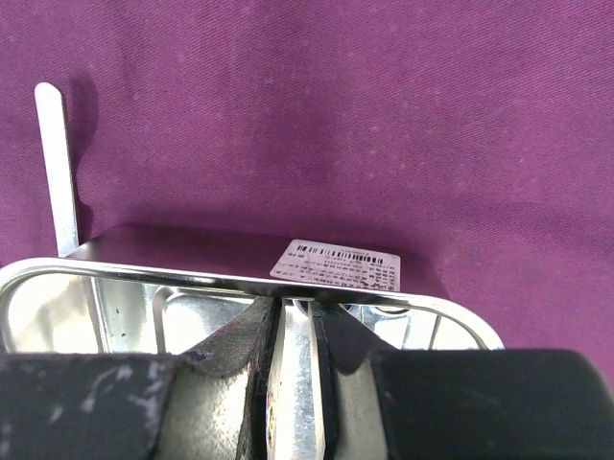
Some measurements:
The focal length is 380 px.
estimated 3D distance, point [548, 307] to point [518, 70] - 0.090m
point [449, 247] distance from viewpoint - 0.139m
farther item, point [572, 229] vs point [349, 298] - point [572, 229]
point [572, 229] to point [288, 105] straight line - 0.109m
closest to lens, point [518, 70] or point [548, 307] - point [518, 70]
